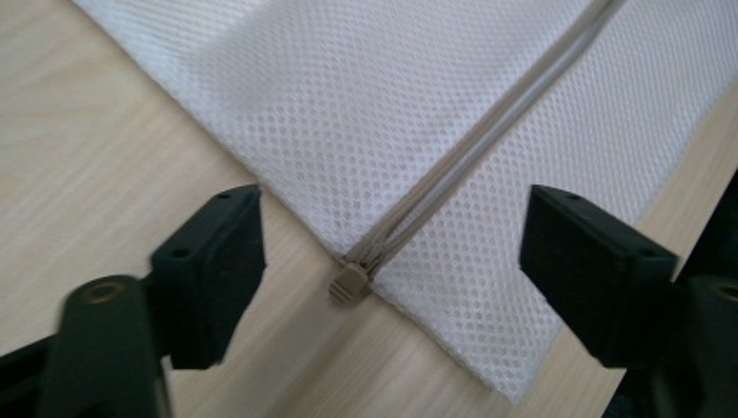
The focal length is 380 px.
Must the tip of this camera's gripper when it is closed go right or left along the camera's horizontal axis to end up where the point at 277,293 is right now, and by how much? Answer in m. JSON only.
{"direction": "left", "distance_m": 0.045}

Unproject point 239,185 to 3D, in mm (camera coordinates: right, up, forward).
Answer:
(-53, 10, 155)

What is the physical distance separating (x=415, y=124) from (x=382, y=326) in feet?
0.294

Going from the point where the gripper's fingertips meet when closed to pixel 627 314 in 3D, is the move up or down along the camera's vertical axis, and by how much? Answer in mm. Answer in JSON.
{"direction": "down", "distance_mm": 18}

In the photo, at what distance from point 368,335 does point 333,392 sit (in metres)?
0.024

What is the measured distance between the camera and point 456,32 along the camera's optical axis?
0.612 ft

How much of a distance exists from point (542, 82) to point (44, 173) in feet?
0.729

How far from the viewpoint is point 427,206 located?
16.3cm

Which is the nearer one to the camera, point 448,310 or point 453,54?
point 448,310

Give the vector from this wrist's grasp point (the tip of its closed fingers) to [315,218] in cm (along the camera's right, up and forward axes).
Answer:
(-3.2, -0.2, 4.3)

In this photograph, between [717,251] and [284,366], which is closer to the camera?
[284,366]

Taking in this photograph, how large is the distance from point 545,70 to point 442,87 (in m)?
0.057

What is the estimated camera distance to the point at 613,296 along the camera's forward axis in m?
0.073

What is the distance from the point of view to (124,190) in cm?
14.8

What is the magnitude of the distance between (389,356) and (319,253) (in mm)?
49

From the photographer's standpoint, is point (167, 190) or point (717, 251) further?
point (717, 251)

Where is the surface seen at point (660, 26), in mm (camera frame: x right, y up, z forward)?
(164, 103, 211)

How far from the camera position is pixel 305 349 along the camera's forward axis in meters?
0.143

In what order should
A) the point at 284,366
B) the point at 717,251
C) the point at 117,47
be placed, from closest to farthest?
the point at 284,366 < the point at 117,47 < the point at 717,251

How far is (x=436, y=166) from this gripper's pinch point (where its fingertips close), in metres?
0.064

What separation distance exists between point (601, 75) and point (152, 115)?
217 millimetres

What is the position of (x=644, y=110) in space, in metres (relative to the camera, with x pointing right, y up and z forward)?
(0.145, 0.052, 0.197)

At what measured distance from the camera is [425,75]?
17.9cm

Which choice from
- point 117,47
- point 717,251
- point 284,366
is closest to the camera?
point 284,366

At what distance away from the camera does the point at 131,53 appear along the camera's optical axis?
0.157 m

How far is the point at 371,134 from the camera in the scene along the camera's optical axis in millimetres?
167

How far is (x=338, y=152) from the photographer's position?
0.162 m
